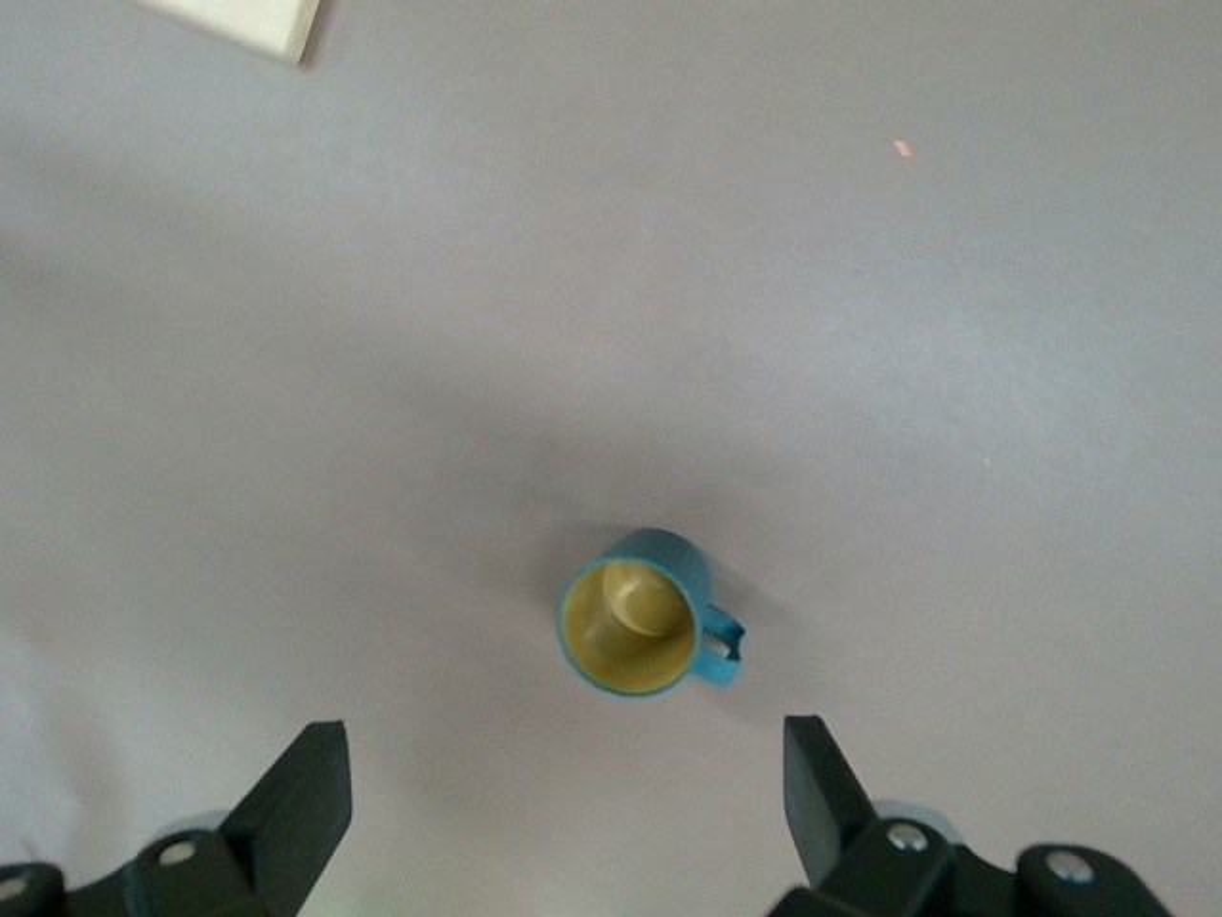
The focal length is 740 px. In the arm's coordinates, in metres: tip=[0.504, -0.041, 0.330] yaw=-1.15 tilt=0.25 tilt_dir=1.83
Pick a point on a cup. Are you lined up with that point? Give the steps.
Cup: at (638, 621)
Where the gripper would land: (720, 514)
Offset right in the picture ≈ -0.052 m
Offset up in the picture ≈ -0.070 m
Picture right, in the arm's axes = (cos(yaw), sin(yaw)) = (cos(-1.15), sin(-1.15)) = (0.408, -0.913)
Picture up, in the arm's axes = (-sin(yaw), cos(yaw)) = (0.913, 0.408)
Move = offset right * picture right + offset up * picture up = -0.052 * (0.408, -0.913) + (-0.070) * (0.913, 0.408) = (-0.085, 0.019) m
Target = tip + move = (0.504, -0.041) + (-0.085, 0.019) = (0.419, -0.022) m
Distance to move = sqrt((-0.085)^2 + 0.019^2) = 0.087 m
Lined up (within 0.02 m)? 0.087 >= 0.02, so no
